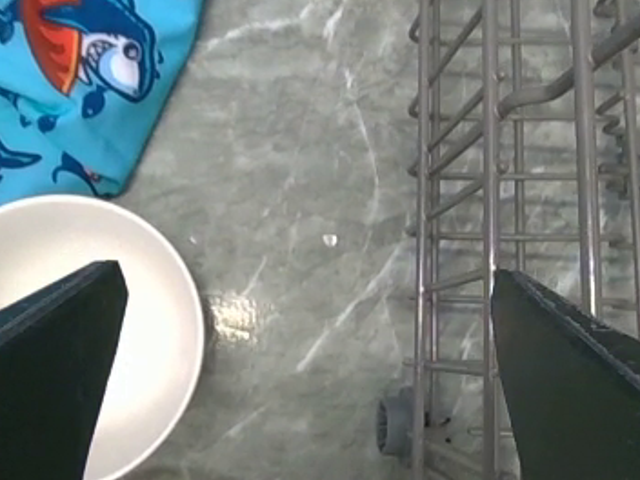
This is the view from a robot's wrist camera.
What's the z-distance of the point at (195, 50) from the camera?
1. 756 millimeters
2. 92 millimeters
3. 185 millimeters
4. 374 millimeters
4
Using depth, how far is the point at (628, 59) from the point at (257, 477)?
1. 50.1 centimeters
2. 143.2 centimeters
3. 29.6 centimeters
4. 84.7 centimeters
3
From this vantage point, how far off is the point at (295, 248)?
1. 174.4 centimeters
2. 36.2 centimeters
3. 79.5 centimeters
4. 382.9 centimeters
2
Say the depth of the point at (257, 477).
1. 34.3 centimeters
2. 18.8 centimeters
1
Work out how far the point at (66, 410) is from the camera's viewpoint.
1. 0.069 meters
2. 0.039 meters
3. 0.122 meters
3
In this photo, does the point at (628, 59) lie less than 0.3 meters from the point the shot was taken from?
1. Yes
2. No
2
